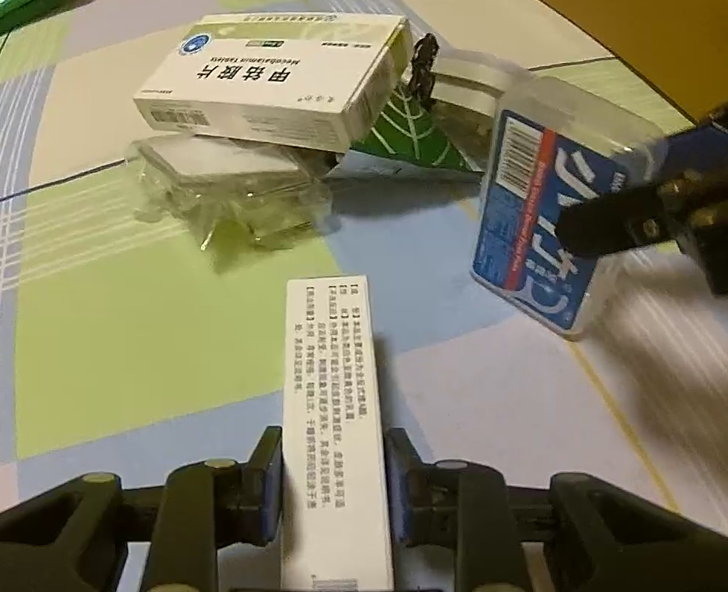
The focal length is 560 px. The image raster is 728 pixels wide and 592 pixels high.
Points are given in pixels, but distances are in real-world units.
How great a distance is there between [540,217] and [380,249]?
0.081 m

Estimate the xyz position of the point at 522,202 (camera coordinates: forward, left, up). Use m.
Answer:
(0.185, -0.055, 0.032)

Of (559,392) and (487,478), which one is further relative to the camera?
(559,392)

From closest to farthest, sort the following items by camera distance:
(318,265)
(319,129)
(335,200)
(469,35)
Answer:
(319,129) < (318,265) < (335,200) < (469,35)

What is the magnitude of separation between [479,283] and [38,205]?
23.6cm

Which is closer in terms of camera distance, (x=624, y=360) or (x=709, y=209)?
(x=709, y=209)

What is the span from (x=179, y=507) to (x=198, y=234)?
0.605 ft

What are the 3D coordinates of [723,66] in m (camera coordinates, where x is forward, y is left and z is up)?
(0.271, -0.225, 0.143)

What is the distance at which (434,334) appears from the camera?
212 mm

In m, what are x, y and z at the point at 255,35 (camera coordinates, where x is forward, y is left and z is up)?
(0.248, 0.052, 0.128)

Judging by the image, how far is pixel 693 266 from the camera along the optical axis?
23.3 cm

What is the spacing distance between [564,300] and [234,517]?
143 millimetres

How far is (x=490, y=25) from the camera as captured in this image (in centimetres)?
39.2

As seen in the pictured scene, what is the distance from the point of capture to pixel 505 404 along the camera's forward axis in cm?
19.2

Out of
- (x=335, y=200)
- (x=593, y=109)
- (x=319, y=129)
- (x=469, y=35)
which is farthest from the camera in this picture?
(x=469, y=35)

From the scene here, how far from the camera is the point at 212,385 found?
0.656 ft

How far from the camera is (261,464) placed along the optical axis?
118 millimetres

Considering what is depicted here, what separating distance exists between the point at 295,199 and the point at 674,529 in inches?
7.67

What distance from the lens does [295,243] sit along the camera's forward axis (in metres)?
0.246

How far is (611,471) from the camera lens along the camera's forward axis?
174mm

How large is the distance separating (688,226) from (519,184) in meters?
0.082

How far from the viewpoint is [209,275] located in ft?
0.770

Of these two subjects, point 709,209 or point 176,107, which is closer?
point 709,209
